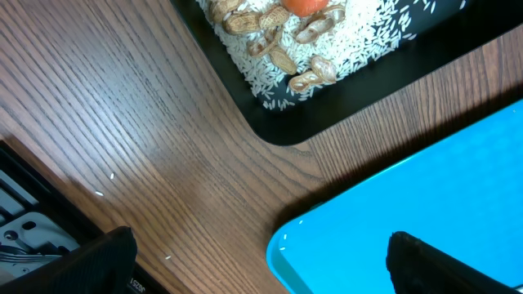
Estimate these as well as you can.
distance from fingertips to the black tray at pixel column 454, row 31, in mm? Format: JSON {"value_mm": 184}
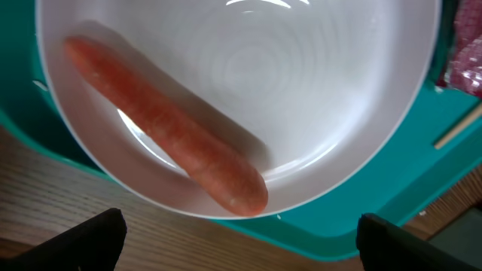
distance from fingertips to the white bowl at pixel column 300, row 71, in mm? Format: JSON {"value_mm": 91}
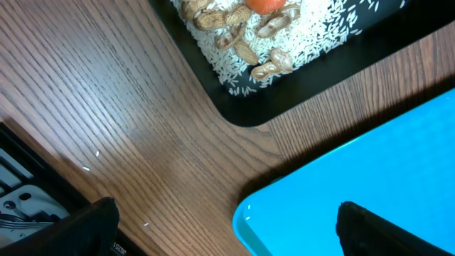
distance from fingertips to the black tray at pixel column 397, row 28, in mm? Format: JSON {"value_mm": 183}
